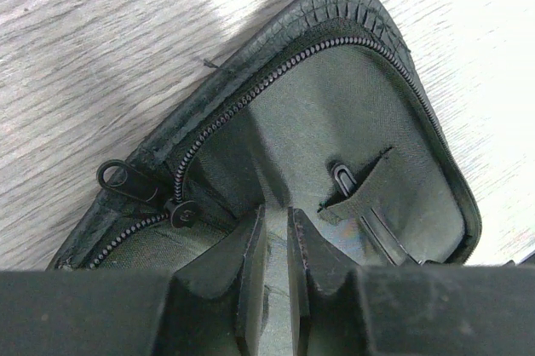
From the tips of the fingers, how far is it to the black zippered fabric pouch? Tell me briefly.
Answer:
It's 3.6 cm.
